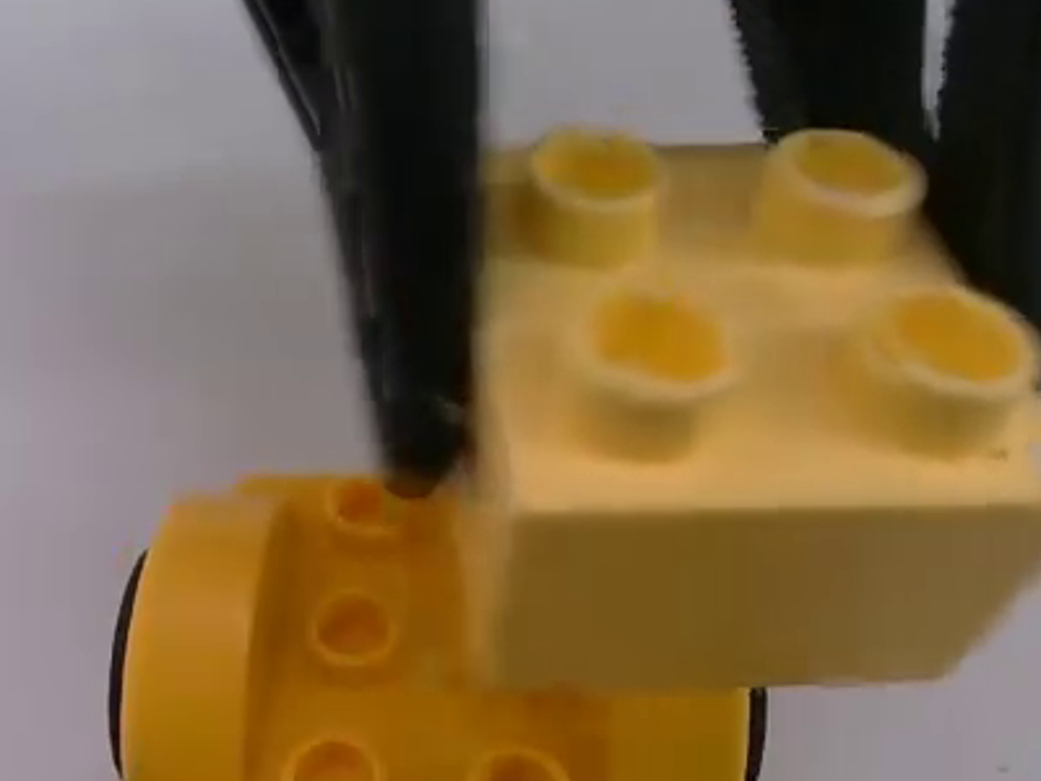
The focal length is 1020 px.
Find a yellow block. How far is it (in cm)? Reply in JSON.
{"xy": [774, 459], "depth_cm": 5.5}
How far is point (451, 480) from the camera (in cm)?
6.8
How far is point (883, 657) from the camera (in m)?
0.06
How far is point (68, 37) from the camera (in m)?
0.22
